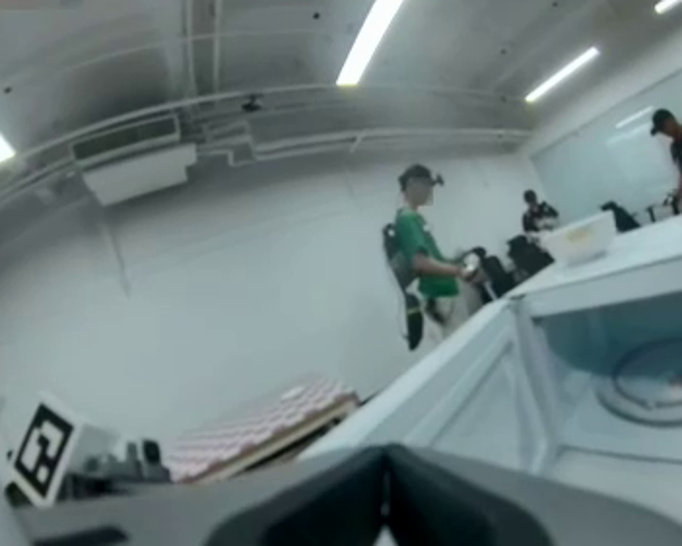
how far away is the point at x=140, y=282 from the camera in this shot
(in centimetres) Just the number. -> 265.4
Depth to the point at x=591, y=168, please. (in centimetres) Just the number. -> 377.7
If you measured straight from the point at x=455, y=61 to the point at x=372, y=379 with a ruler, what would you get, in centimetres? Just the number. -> 460.3
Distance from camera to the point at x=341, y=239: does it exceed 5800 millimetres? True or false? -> false
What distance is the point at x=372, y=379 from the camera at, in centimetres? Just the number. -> 303.5
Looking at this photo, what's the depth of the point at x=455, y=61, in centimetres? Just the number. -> 369.2
